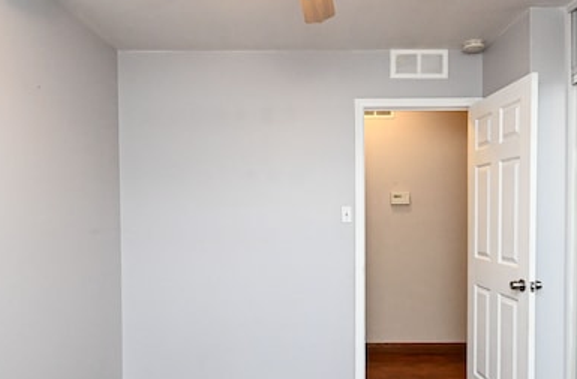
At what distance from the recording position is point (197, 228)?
2.94 meters

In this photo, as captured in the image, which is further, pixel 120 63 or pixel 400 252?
pixel 400 252

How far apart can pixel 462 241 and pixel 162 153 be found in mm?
2710

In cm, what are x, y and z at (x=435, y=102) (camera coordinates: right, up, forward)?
(102, 59, 295)

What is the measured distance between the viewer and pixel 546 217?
7.57ft

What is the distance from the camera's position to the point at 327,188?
2932mm

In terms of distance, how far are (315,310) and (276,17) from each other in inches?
74.4

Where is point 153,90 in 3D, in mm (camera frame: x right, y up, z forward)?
(-939, 679, 2993)

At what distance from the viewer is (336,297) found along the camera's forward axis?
114 inches

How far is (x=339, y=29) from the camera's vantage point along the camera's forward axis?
103 inches

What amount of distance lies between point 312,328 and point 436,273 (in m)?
1.52

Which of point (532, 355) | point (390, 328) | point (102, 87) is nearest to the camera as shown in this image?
point (532, 355)

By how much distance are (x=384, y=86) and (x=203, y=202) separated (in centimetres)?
150

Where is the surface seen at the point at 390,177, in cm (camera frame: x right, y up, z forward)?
(94, 10, 385)

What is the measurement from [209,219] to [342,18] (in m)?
1.54

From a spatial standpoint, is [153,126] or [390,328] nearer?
[153,126]

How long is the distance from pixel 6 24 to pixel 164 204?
140 cm

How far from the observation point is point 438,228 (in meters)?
3.81

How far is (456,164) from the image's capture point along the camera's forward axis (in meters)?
3.83

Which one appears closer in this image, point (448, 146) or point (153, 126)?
point (153, 126)

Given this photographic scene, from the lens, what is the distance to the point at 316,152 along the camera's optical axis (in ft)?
9.67

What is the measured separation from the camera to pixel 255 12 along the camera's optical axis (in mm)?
2386

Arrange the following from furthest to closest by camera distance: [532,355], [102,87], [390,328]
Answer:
1. [390,328]
2. [102,87]
3. [532,355]
